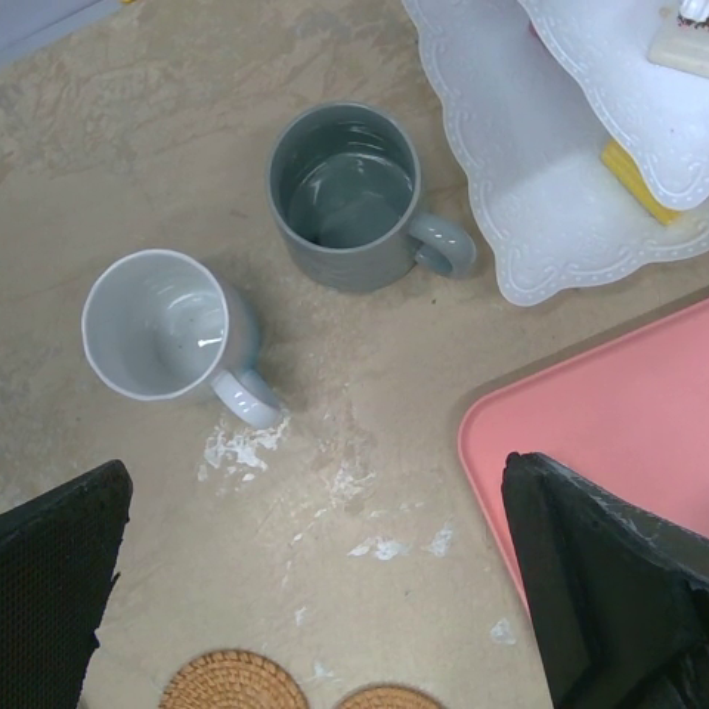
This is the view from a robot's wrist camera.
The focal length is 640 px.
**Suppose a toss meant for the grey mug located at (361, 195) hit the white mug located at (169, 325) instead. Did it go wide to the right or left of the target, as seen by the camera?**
left

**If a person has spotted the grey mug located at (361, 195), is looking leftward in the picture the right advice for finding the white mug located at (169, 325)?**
yes

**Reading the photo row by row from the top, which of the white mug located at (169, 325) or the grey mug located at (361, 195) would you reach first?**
the grey mug

